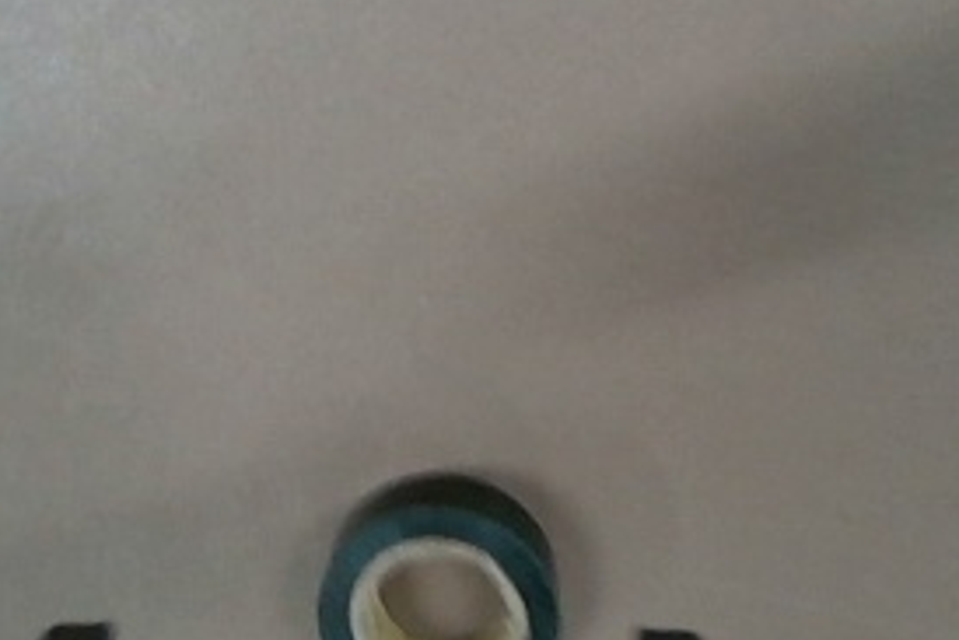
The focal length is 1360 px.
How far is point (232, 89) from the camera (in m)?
0.28
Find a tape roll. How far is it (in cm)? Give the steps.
Position in the image: (439, 606)
Endpoints: (320, 601), (558, 601)
Size in the image = 558 - 320 = 238 px
True size ≈ 5.1 cm
Distance from the camera = focal length × true size / size in the image = 1360 × 5.1 / 238 = 29.1 cm
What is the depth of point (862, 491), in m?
0.29
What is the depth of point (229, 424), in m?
0.30
